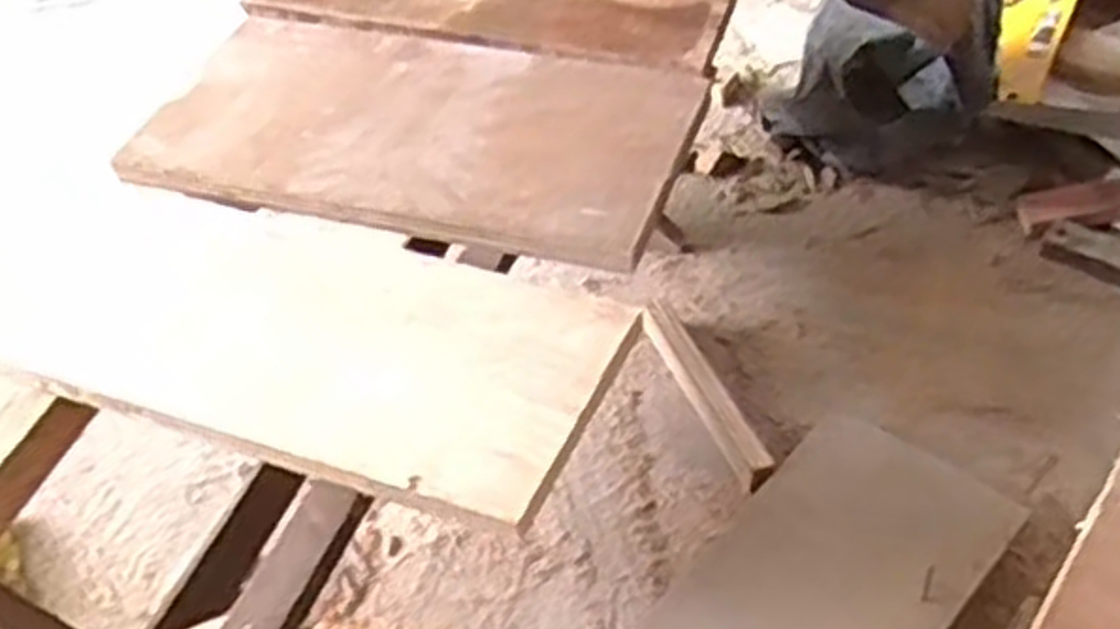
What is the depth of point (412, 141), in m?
0.752
